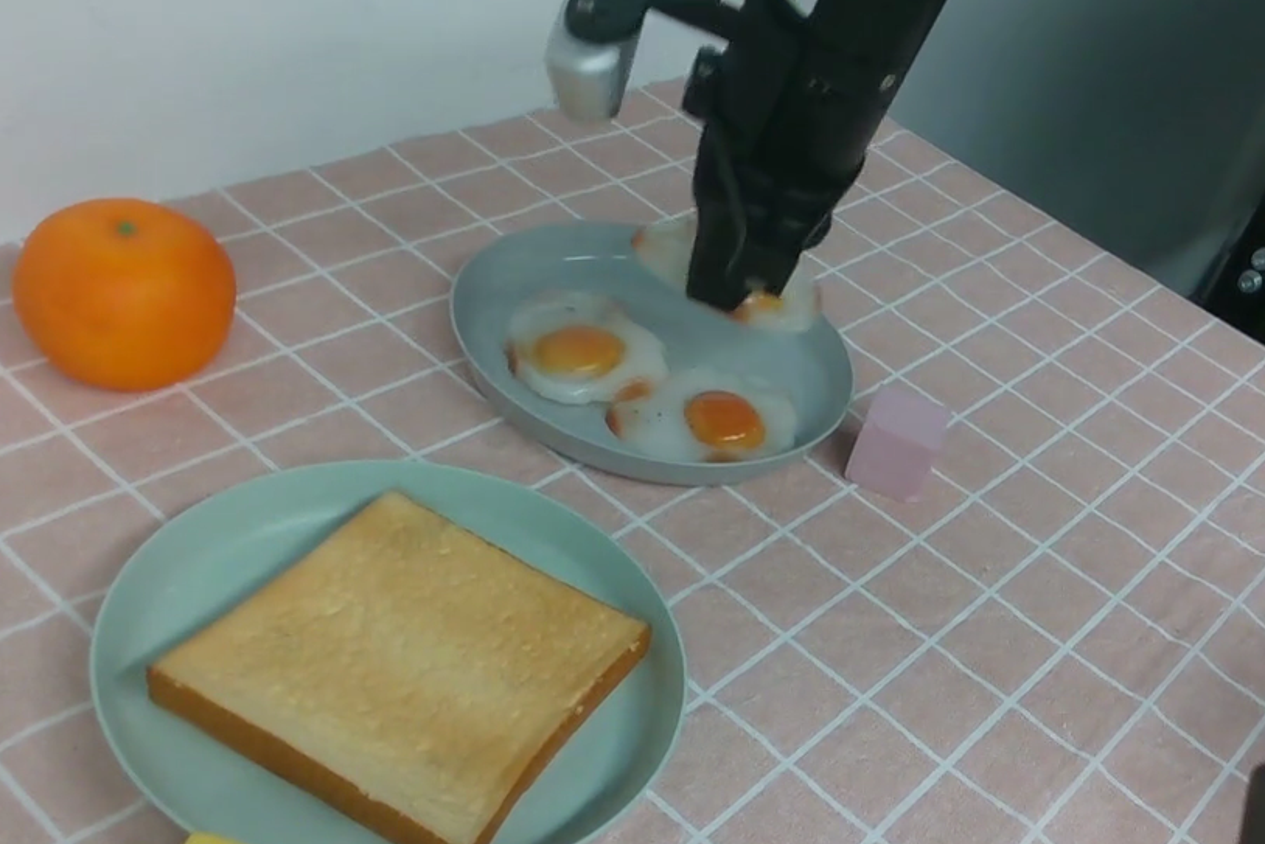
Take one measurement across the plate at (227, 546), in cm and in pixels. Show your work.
Real size: about 19.5 cm
Opposite edges: (133, 555), (643, 791)
Apparent size = sqrt((643 - 133)^2 + (791 - 555)^2) = 562 px
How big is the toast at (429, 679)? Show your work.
Real size: about 11.6 cm
Opposite edges: (266, 584), (554, 753)
Apparent size = sqrt((554 - 266)^2 + (753 - 584)^2) = 334 px
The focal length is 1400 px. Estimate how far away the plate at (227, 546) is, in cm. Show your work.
Depth = focal length * real size / apparent size = 1400 * 19.5 / 562 = 48.6 cm
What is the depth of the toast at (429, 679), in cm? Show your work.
Depth = focal length * real size / apparent size = 1400 * 11.6 / 334 = 48.6 cm
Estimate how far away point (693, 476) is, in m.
0.623
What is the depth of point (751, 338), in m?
0.695
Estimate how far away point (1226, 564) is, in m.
0.702
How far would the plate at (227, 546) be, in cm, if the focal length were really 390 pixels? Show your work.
Depth = focal length * real size / apparent size = 390 * 19.5 / 562 = 13.5 cm
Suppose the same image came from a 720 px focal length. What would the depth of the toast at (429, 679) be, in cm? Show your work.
Depth = focal length * real size / apparent size = 720 * 11.6 / 334 = 25.0 cm
